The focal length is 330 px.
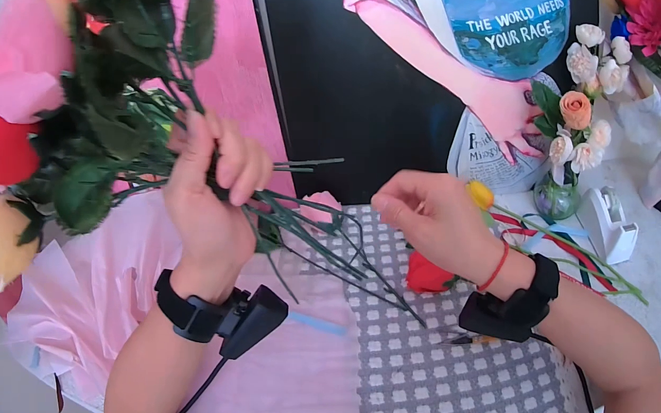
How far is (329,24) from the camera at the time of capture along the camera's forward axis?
33.4cm

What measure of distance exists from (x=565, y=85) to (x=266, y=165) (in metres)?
0.392

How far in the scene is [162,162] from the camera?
0.172 metres

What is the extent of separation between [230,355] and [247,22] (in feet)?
1.171

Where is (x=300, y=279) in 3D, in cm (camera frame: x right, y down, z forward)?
(-3.5, 8.9, 38.9)

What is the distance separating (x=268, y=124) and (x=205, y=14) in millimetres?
269

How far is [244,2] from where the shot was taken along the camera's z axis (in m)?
0.318

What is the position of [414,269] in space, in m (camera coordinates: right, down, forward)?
(0.087, 0.067, 0.330)

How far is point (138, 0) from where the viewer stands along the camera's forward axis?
13.1cm

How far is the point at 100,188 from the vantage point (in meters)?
0.149

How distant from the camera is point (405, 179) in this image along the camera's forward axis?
0.262 meters

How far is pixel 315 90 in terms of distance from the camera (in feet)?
1.264

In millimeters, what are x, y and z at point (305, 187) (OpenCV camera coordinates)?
(-36, -27, 466)

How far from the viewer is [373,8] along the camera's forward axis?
31.8 centimetres

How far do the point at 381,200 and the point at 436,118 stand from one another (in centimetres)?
18.5

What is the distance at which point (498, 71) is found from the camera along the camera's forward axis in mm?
345

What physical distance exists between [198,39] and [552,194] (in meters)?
0.462
